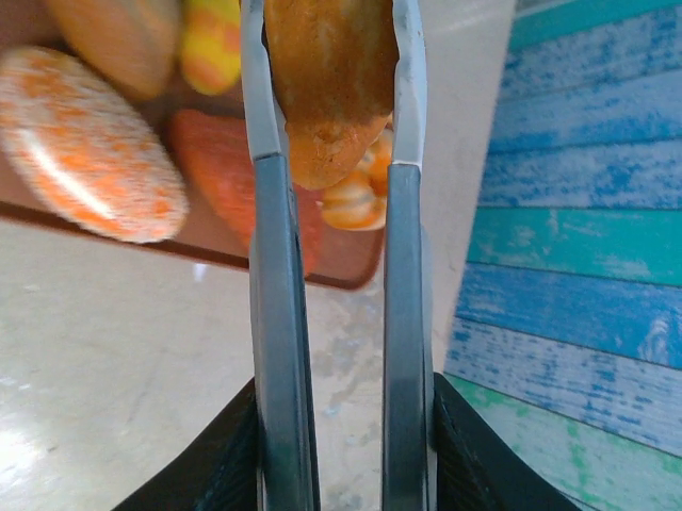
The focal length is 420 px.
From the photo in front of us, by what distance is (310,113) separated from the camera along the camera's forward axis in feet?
0.362

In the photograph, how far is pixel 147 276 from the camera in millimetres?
271

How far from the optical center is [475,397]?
0.548 meters

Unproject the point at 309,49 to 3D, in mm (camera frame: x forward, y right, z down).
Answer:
(102, -8, -50)

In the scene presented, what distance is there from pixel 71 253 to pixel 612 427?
1.685ft

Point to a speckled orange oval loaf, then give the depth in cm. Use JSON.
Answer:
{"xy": [91, 149], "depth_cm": 19.4}

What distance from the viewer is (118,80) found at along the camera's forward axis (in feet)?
0.703

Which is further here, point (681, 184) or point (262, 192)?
point (681, 184)

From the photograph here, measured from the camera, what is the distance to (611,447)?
0.430 m

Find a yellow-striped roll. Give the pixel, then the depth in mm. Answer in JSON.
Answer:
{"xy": [211, 44], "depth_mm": 243}

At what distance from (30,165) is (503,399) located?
0.528 m

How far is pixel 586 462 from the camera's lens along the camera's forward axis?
1.451ft

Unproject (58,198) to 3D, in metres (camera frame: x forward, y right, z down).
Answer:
(0.201, -0.137, -0.027)

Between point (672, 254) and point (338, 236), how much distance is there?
0.349m

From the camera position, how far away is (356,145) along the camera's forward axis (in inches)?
4.82

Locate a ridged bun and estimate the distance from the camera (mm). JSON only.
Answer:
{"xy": [352, 203], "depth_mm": 327}

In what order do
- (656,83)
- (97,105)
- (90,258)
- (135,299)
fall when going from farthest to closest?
1. (656,83)
2. (135,299)
3. (90,258)
4. (97,105)

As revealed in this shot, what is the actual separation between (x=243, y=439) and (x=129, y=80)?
21.6 centimetres

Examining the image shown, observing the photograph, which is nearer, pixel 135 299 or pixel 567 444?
pixel 135 299

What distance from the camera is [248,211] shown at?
0.882 ft

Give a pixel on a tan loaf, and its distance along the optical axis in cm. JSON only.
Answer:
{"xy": [331, 75], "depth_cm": 10.6}
